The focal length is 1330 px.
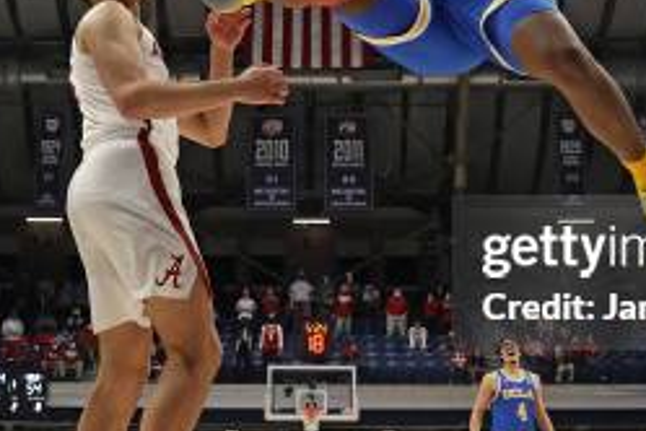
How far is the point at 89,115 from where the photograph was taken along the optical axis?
15.8ft

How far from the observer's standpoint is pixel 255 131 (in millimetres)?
25414

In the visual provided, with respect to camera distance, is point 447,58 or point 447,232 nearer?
point 447,58

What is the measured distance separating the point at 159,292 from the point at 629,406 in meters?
22.8

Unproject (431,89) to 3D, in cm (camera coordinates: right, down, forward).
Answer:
(236, -273, 2882)

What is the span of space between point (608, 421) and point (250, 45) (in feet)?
37.2

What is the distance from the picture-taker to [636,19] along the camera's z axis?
28.0 metres

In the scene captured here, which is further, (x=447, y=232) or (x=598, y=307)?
(x=447, y=232)

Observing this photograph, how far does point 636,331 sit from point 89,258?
23.2 m

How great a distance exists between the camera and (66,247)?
3195cm

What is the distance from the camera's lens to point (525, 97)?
29.5 meters

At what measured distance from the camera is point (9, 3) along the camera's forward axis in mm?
27876

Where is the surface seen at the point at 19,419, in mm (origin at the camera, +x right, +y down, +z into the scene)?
(-5573, 3716, 24827)

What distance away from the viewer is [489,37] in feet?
15.8

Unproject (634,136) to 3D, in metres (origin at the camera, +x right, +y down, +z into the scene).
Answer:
(1.09, -0.28, 4.66)

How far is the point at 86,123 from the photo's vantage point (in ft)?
15.9

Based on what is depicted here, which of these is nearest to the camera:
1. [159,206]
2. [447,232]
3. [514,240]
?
[159,206]

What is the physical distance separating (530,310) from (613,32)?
7.23 meters

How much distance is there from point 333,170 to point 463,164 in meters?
4.70

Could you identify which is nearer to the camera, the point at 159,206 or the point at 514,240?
the point at 159,206

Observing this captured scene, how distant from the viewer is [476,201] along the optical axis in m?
30.3

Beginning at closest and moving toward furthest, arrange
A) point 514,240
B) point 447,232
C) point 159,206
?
1. point 159,206
2. point 514,240
3. point 447,232

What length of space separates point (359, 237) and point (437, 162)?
3.07m
